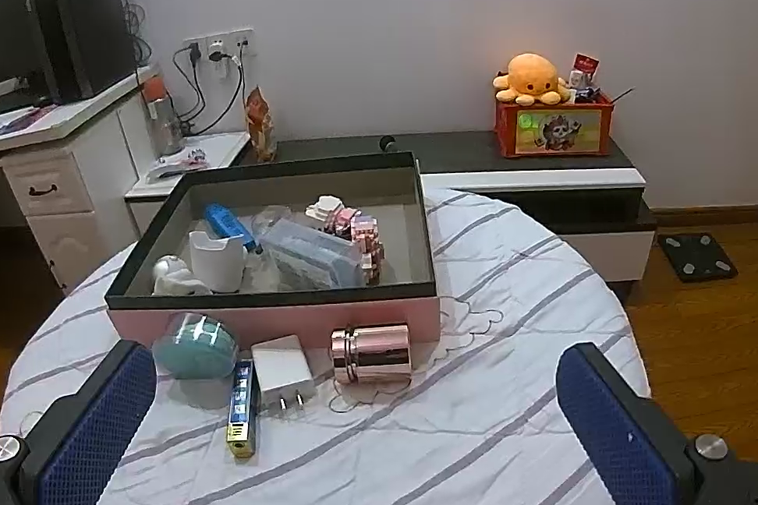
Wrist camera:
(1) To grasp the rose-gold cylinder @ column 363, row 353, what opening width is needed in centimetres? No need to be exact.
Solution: 5 cm
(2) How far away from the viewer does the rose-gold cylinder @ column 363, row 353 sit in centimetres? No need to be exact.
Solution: 32 cm
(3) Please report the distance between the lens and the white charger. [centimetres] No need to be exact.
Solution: 34 cm
